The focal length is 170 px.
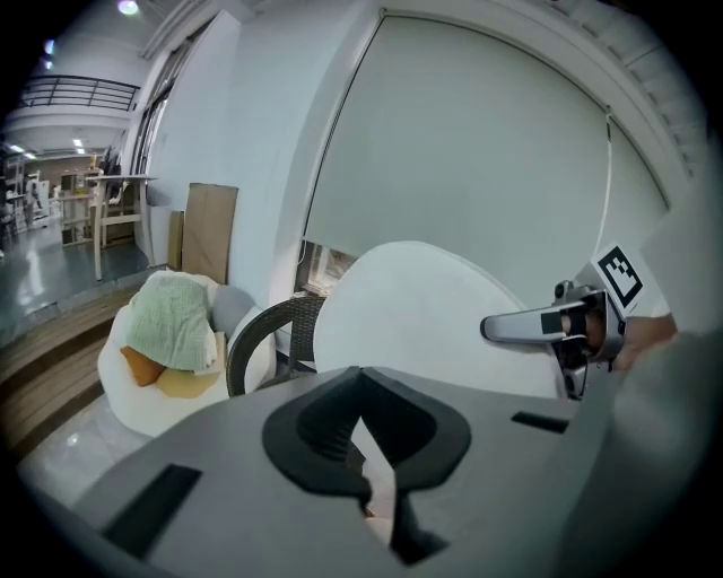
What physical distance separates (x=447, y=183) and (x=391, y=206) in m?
0.306

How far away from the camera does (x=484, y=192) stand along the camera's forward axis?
2.208 feet

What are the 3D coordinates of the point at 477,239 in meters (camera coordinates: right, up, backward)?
(0.585, 0.239, -0.744)

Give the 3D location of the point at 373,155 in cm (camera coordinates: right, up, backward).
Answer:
(6.6, 68.4, -75.2)

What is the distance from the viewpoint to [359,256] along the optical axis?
3.003 ft

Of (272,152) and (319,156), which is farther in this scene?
(319,156)

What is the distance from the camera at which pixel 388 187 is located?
30.84 inches

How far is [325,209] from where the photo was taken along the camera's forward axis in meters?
0.887

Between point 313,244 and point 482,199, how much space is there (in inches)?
40.83

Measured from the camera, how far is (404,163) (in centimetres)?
72.9

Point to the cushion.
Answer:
(429,317)

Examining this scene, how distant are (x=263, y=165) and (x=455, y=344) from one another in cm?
103.6

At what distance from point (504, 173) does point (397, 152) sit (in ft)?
1.853

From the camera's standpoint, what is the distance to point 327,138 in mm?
766

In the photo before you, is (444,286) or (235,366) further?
(235,366)

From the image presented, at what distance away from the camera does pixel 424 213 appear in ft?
2.552

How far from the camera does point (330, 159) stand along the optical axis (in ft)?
2.642
